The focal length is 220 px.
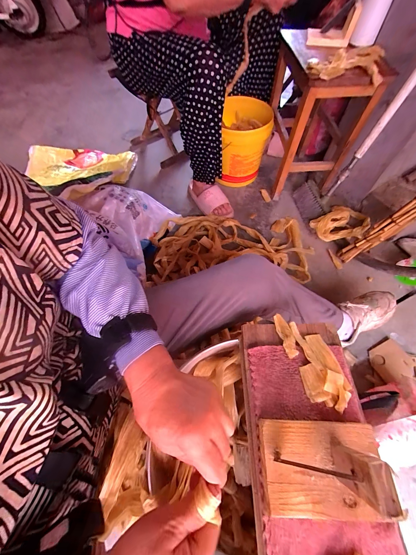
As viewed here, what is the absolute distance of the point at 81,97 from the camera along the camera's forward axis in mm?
1421

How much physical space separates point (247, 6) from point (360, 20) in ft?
1.123

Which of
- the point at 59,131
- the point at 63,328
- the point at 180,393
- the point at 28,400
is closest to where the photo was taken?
the point at 28,400

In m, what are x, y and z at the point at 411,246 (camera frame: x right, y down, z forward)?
(0.728, -0.110, 0.801)

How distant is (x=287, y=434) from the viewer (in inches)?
11.11

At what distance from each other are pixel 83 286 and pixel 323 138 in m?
1.179

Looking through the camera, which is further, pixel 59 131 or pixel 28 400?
pixel 59 131

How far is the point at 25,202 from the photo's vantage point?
0.646 ft

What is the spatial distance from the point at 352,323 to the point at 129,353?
1.879ft

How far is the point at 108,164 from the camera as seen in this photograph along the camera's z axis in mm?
907

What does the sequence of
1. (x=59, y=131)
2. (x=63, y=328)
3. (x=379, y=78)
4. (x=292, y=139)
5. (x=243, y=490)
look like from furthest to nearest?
(x=59, y=131) → (x=292, y=139) → (x=379, y=78) → (x=243, y=490) → (x=63, y=328)

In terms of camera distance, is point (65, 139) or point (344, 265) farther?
point (65, 139)

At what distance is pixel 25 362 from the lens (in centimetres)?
19.7

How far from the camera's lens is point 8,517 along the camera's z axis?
0.179 meters

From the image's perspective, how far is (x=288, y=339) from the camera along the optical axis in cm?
35.5

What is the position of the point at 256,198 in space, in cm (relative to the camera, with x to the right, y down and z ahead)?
(20.9, -33.9, 95.7)

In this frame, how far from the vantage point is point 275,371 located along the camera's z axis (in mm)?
335

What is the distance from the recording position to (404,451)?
0.449 meters

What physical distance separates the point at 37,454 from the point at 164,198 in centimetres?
90.5

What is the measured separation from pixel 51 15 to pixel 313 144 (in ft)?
6.771

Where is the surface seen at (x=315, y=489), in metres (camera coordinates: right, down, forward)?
(0.123, 0.243, 0.257)

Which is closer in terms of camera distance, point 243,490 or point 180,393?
point 180,393

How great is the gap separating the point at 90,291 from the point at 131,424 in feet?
0.709
